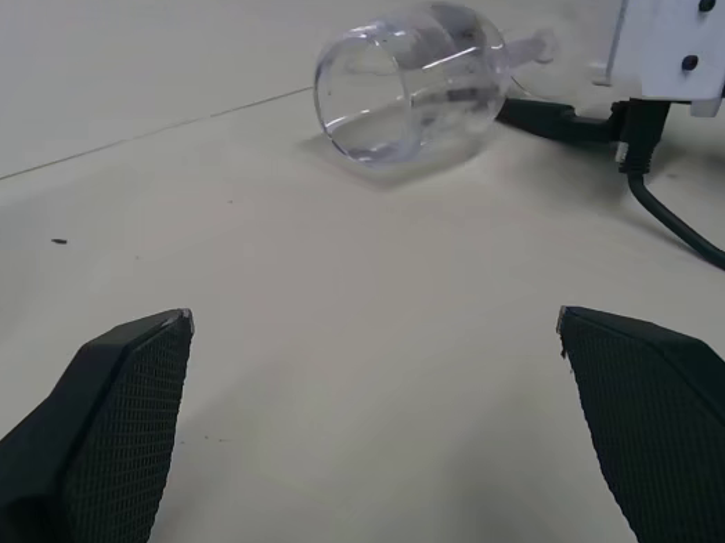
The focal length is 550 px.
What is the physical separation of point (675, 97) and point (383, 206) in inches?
4.57

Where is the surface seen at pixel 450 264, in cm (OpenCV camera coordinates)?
(3.1, -0.2, 19.4)

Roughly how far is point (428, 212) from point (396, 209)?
0.50 inches

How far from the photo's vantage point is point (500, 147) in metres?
0.28

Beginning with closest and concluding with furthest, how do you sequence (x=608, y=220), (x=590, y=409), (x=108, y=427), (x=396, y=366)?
(x=108, y=427), (x=590, y=409), (x=396, y=366), (x=608, y=220)

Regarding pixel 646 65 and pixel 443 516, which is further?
pixel 646 65

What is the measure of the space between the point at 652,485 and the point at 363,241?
13.8 cm

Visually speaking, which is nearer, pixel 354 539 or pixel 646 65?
pixel 354 539

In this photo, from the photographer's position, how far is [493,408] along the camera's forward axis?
0.14 metres

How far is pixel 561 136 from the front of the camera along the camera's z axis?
28.4cm

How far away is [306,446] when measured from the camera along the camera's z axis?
128 mm

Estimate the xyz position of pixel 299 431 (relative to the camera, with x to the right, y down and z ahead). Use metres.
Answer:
(-0.015, 0.039, 0.131)

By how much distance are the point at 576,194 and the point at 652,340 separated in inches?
7.03

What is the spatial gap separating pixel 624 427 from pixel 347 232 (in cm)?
13.6

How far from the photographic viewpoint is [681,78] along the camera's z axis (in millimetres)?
206

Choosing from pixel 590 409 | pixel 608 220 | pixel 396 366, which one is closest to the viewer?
pixel 590 409

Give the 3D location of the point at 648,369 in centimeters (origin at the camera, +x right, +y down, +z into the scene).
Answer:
(3.9, 1.4, 7.7)

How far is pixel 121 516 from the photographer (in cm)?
6.6

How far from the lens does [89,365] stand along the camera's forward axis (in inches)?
2.74

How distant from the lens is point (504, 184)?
246 mm

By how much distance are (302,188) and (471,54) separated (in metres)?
0.10

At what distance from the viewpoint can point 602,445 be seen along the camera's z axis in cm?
8.8
